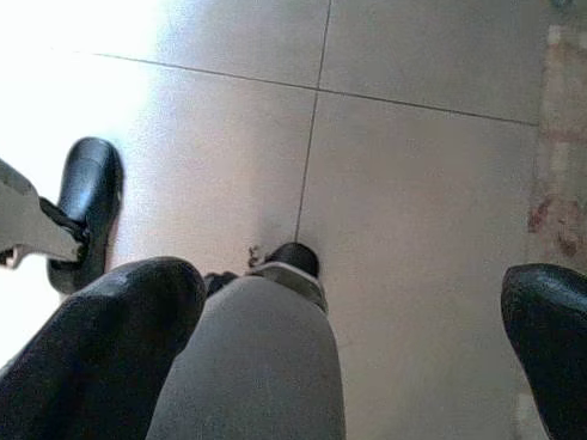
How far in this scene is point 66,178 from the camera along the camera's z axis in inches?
23.08

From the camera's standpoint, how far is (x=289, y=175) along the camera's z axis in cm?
61.1

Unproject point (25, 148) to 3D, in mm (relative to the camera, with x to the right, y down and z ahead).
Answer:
(-331, -88, 609)

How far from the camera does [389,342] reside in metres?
0.61

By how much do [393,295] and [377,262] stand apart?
0.158 feet

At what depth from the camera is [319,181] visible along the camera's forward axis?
0.61 m

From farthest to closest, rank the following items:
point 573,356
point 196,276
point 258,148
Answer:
point 258,148 → point 196,276 → point 573,356

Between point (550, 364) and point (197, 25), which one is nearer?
point (550, 364)

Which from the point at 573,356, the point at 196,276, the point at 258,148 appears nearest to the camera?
the point at 573,356

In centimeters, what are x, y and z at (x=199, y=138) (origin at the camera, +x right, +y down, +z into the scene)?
(-11.7, -10.2, 60.9)

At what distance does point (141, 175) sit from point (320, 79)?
254 mm

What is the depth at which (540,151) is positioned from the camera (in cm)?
61.9

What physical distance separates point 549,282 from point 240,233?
1.758ft

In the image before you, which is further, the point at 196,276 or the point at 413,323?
the point at 413,323

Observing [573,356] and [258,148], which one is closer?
[573,356]

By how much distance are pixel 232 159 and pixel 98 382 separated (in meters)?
0.56

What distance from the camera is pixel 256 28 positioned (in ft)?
2.01

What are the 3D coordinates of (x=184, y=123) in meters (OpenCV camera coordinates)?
(-0.135, -0.119, 0.610)

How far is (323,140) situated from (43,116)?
1.141 feet

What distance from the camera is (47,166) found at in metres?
0.61

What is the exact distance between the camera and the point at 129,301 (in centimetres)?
7.6

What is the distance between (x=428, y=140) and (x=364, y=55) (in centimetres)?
13.5

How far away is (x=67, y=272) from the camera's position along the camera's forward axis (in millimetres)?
561
